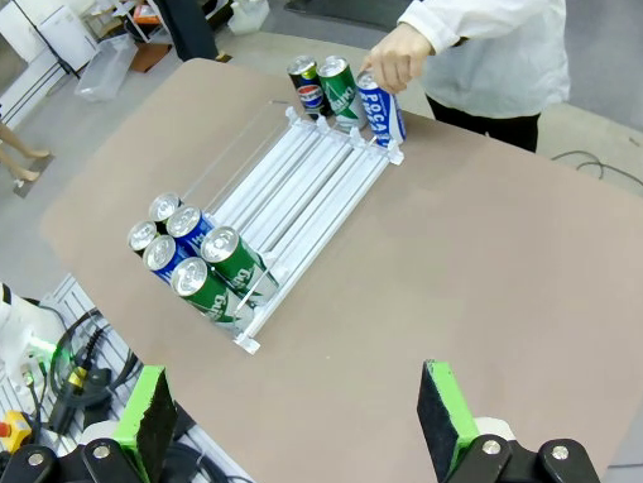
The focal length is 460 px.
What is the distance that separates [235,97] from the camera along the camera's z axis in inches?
37.25

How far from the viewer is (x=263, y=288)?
608 mm

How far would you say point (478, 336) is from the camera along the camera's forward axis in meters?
0.530

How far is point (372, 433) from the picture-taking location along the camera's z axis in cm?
51.1

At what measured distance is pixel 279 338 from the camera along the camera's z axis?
24.23 inches

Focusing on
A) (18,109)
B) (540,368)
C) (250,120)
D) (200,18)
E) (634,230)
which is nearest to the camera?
(540,368)

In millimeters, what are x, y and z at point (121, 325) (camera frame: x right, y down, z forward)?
(-336, 144, 718)

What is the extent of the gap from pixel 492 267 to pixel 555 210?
126 mm

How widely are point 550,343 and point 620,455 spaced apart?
1.016 m

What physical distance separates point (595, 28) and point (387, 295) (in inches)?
88.85

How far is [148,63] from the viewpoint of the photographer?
3.010 metres

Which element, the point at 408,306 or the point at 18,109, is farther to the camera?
the point at 18,109

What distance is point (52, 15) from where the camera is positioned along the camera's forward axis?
3.005 meters

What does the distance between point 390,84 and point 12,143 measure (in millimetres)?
3182

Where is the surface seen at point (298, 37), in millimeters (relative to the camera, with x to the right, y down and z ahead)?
(-133, -1242, 2611)

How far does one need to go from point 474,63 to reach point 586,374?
577mm

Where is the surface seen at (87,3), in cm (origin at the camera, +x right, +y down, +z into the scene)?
(-224.8, -229.2, 361.0)

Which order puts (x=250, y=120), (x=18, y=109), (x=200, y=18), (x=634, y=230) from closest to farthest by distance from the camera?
(x=634, y=230)
(x=250, y=120)
(x=200, y=18)
(x=18, y=109)

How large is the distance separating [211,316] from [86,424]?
469 millimetres

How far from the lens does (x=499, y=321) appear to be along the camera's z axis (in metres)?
0.531

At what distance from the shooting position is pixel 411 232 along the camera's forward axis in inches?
25.10

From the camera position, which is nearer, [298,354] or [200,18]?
[298,354]

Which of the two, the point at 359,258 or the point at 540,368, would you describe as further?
the point at 359,258
